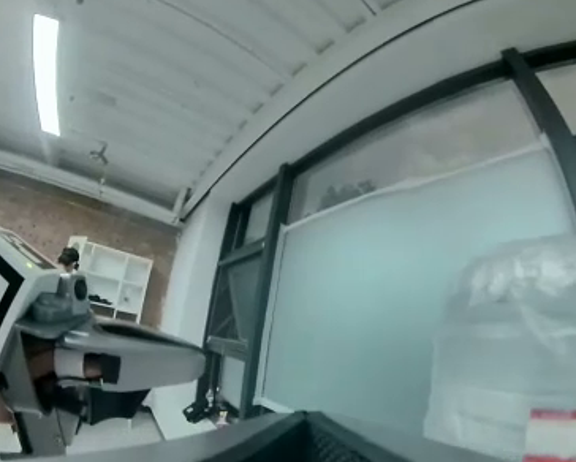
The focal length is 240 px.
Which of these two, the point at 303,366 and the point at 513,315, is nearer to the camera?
the point at 513,315

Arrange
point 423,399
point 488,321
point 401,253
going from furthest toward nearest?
point 401,253 > point 423,399 > point 488,321

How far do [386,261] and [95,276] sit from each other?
2983 millimetres

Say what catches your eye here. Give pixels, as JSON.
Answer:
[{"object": "bottle", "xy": [546, 364]}]

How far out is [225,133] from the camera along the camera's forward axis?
219.4cm

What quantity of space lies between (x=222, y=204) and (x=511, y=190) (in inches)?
97.03

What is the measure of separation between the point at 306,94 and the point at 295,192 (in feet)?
2.338

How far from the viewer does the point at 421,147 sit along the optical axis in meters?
1.142

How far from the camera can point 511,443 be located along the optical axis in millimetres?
94

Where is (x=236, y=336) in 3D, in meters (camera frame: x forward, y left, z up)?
(1.741, 0.423, -0.813)

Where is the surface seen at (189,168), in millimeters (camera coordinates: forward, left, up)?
(2662, 1096, 724)

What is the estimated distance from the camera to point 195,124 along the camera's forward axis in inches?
83.05

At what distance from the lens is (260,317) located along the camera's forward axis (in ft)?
4.912

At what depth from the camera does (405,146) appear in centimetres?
122.8

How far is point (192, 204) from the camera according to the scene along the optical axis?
299.0 centimetres

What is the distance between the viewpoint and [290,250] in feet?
5.359

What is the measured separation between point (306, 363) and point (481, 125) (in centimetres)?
147.3

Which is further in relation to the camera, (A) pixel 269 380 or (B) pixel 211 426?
(B) pixel 211 426
